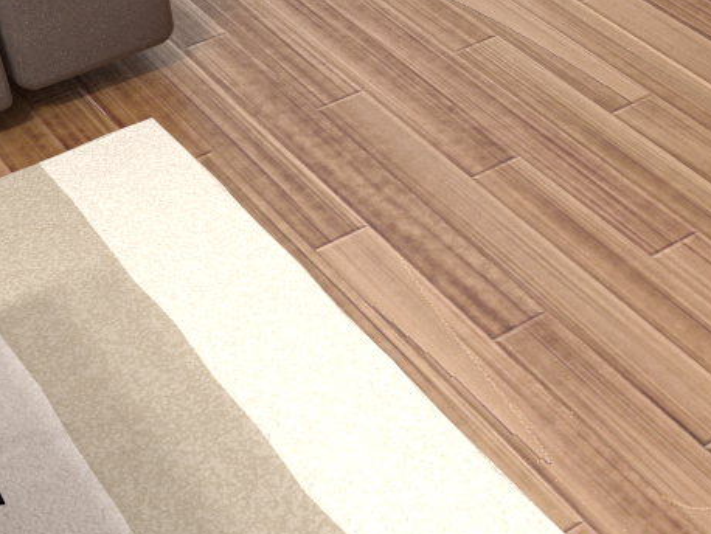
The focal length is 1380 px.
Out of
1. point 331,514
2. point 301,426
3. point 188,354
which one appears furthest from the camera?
point 188,354

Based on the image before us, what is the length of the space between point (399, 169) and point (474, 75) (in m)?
0.26

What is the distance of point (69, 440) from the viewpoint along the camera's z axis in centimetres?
162

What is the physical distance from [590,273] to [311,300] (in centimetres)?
36

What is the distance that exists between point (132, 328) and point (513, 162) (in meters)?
0.59

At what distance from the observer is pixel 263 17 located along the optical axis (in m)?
2.33

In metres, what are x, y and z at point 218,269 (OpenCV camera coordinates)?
(-0.18, 0.00, 1.83)

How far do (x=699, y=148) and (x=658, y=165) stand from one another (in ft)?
0.24

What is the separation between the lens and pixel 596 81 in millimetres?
2100

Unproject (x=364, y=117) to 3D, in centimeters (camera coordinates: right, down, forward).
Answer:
(1, -23, 208)

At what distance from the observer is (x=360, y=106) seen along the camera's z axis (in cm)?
210

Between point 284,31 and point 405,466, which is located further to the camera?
point 284,31

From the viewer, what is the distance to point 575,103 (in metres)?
2.06

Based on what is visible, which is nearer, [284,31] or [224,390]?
[224,390]

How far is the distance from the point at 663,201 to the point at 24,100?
100 centimetres

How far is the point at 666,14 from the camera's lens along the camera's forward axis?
223 cm

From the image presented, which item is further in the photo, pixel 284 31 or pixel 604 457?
pixel 284 31

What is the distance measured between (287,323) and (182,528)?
33cm

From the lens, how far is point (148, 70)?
2.23m

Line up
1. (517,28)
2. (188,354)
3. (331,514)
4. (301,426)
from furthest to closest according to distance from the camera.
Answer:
(517,28) > (188,354) > (301,426) > (331,514)

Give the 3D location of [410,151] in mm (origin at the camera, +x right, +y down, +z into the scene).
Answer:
(81, -168, 2003)

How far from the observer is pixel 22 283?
6.06ft

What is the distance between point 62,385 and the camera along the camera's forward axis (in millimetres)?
1690
